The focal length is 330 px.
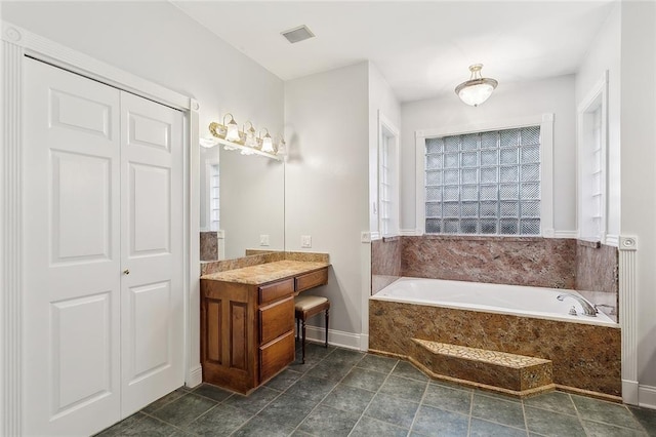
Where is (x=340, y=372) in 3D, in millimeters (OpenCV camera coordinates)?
(103, 1239, 2615)

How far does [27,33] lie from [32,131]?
0.46 metres

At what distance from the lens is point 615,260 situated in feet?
7.36

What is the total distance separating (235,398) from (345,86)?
2.79 m

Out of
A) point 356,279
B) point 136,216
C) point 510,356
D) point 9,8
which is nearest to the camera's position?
point 9,8

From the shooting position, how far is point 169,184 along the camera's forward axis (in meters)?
2.25

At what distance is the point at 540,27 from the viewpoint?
2.48 metres

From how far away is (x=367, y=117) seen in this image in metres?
3.05

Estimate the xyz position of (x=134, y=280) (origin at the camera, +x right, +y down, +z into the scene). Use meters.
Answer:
(-1.21, 0.39, 2.04)

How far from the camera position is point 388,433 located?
6.15 feet

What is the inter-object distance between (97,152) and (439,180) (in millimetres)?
3416

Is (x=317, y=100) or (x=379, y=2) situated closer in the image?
(x=379, y=2)

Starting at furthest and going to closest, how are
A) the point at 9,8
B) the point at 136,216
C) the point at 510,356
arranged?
the point at 510,356, the point at 136,216, the point at 9,8

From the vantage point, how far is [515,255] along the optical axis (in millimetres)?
3525

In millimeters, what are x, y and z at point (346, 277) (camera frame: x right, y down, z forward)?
(184, 570, 3150)

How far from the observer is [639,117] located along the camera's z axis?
214 cm

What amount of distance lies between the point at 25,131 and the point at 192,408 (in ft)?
5.96

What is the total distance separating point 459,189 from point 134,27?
11.2ft

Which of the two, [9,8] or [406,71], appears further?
[406,71]

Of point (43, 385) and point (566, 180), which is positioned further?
point (566, 180)

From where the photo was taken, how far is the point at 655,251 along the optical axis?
210 centimetres

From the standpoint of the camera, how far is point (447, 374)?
251cm

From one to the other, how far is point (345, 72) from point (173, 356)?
2.83 m
